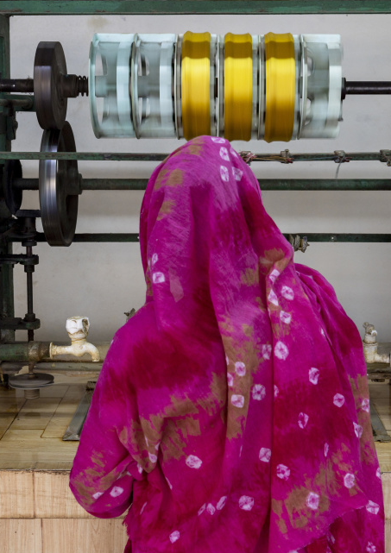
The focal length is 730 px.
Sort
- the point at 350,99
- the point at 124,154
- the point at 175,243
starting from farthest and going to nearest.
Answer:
1. the point at 350,99
2. the point at 124,154
3. the point at 175,243

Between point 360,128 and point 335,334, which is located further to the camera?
point 360,128

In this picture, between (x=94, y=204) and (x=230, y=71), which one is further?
(x=94, y=204)

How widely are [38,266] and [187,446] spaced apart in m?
2.25

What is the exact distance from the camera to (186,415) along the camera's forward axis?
1.25m

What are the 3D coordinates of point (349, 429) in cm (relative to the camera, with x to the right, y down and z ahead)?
(28, 28, 134)

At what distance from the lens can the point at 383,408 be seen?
7.84ft

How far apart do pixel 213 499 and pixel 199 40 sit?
1.27 meters

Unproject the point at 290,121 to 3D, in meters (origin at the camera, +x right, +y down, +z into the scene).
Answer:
(0.27, -0.44, 2.04)

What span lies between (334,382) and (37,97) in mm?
1246

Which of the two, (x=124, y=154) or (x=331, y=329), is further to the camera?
(x=124, y=154)

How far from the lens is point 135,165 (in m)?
3.13

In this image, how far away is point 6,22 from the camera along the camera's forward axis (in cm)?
241

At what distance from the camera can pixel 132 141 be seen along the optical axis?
3.18m

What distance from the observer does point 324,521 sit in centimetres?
132

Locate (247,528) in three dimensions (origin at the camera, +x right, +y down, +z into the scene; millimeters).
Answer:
(95, 461, 1329)

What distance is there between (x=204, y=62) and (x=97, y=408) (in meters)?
1.10

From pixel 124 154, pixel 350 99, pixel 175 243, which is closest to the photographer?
pixel 175 243

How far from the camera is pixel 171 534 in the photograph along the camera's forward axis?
4.33 ft

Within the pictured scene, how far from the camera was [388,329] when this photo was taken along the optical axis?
3388 mm

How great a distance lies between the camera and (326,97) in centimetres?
204

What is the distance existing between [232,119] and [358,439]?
102cm

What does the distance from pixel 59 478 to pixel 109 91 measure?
1.07 metres
